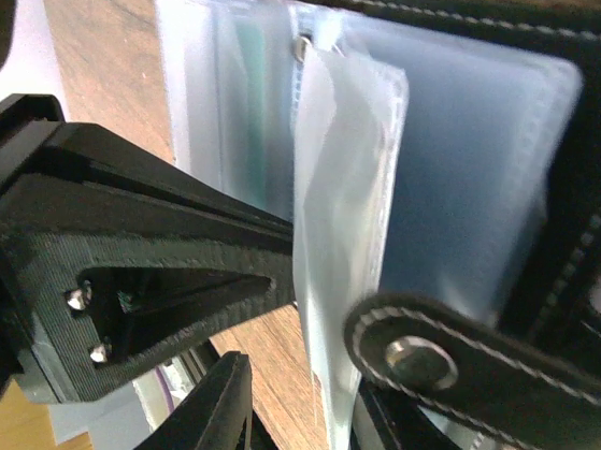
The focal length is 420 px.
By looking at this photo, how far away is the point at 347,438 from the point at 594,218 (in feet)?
0.206

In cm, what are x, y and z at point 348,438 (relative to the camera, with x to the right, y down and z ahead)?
(1.0, 4.5, 8.8)

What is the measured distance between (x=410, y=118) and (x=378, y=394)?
0.049 meters

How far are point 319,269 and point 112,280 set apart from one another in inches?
2.47

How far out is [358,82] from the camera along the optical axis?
7.2cm

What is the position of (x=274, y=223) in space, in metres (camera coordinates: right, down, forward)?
(-0.007, 0.000, 0.117)

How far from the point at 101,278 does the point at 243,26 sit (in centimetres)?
7.4

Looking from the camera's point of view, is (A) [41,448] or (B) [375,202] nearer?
(B) [375,202]

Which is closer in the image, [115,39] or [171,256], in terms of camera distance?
[171,256]

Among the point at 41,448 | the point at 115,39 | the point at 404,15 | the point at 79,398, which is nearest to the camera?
the point at 404,15

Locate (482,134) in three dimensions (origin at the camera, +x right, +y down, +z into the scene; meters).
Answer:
(0.029, -0.014, 0.067)

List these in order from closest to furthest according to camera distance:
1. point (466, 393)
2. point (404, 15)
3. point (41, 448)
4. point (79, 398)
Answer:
point (466, 393) < point (404, 15) < point (79, 398) < point (41, 448)

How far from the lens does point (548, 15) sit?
6.3 cm

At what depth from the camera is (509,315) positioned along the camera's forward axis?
0.079m

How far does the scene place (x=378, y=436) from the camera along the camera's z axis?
6.6 cm

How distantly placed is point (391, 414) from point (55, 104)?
0.141 metres

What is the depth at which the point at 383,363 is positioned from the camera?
6.5cm

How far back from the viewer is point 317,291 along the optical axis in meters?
0.090

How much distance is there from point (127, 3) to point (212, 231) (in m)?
0.185

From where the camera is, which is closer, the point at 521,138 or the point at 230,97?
the point at 521,138

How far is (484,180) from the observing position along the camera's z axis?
0.227ft

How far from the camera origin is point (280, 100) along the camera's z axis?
11.3cm

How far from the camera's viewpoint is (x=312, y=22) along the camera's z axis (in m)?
0.098
